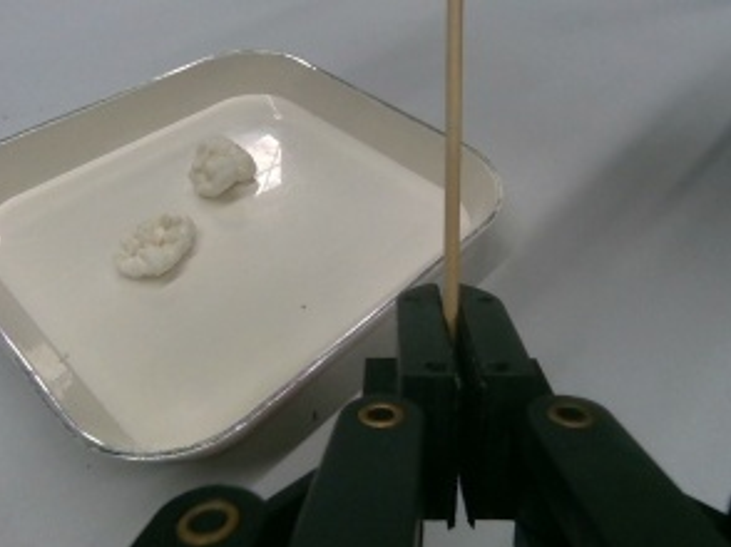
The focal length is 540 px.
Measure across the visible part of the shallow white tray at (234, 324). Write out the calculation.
True size ≈ 15.1 cm
Edges: (19, 358), (364, 93)
Size in pixels = √((364 - 19)² + (358 - 93)²) = 435 px
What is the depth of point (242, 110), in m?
0.236
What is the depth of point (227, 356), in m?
0.155
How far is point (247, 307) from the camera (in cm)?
16.7
